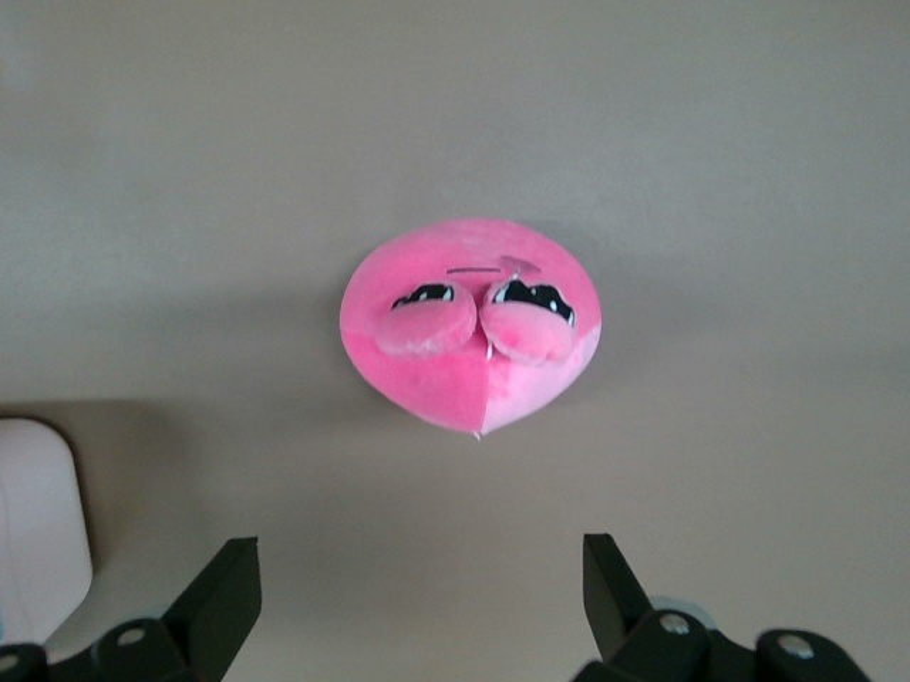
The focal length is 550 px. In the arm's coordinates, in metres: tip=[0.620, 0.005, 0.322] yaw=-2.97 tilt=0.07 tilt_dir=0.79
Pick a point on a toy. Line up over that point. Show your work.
Toy: pixel (472, 323)
Where the gripper would land: (455, 390)
Gap right in the picture ≈ 0.012 m
Gap up in the picture ≈ 0.049 m
Picture right, in the arm's axes = (cos(yaw), sin(yaw)) = (cos(-2.97), sin(-2.97)) = (-0.985, -0.171)
Picture up, in the arm's axes = (-sin(yaw), cos(yaw)) = (0.171, -0.985)
Move = gap right * picture right + gap up * picture up = 0.012 * (-0.985, -0.171) + 0.049 * (0.171, -0.985) = (-0.003, -0.050) m
Goal = tip + move = (0.620, 0.005) + (-0.003, -0.050) = (0.617, -0.045) m
Distance to move = sqrt((-0.003)^2 + (-0.050)^2) = 0.050 m
Lined up already (within 0.02 m)? 0.050 >= 0.02, so no
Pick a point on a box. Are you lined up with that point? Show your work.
Box: pixel (36, 524)
Where the gripper would land: (455, 390)
Gap right in the picture ≈ -0.346 m
Gap up in the picture ≈ -0.126 m
Picture right, in the arm's axes = (cos(yaw), sin(yaw)) = (cos(-2.97), sin(-2.97)) = (-0.985, -0.171)
Picture up, in the arm's axes = (-sin(yaw), cos(yaw)) = (0.171, -0.985)
Move = gap right * picture right + gap up * picture up = -0.346 * (-0.985, -0.171) + (-0.126) * (0.171, -0.985) = (0.319, 0.183) m
Goal = tip + move = (0.620, 0.005) + (0.319, 0.183) = (0.939, 0.188) m
Distance to move = sqrt(0.319^2 + 0.183^2) = 0.368 m
Lined up (within 0.02 m)? 0.368 >= 0.02, so no
